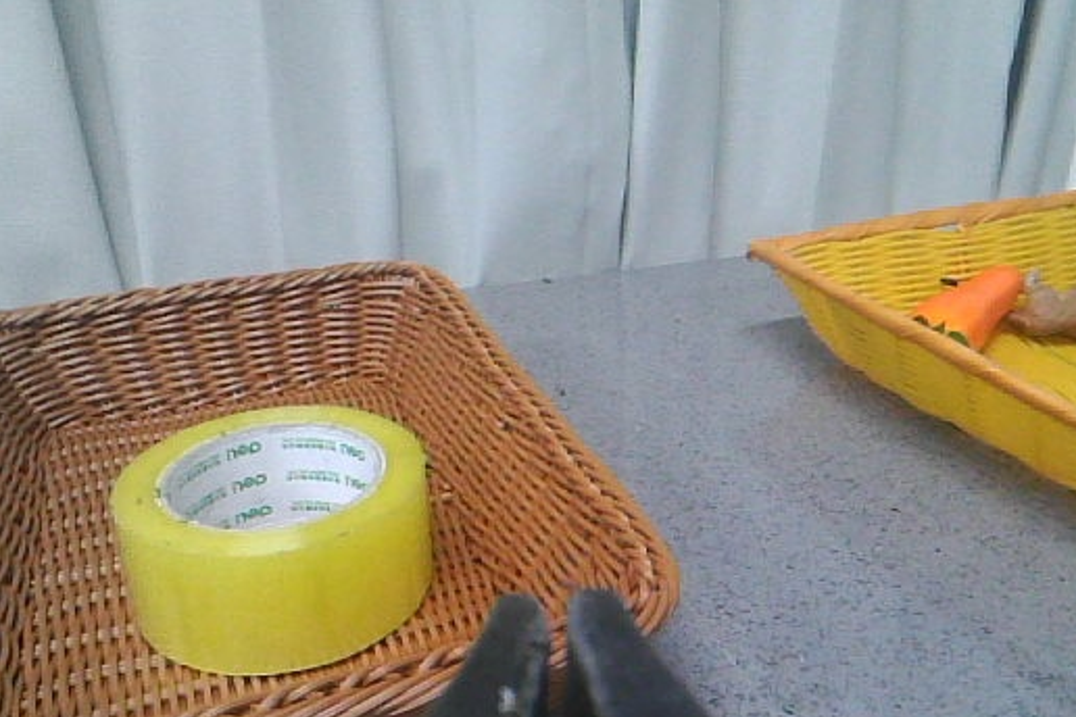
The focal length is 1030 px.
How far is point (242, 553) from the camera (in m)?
0.33
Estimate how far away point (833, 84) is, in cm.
76.0
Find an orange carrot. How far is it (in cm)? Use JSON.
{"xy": [964, 309], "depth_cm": 57.4}
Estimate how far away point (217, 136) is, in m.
0.64
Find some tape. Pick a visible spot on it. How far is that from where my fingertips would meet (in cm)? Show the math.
Where the fingertips would meet: at (548, 715), depth ≈ 11.6 cm
Tape: at (307, 497), depth ≈ 42.6 cm
Forward = object depth - fingertip depth = 42.6 - 11.6 = 31.0 cm
Right of the fingertips ≈ -10.1 cm
Down from the fingertips ≈ -0.2 cm
Distance = √(forward² + right² + down²) = √(31.0² + (-10.1)² + (-0.2)²) = 32.6 cm
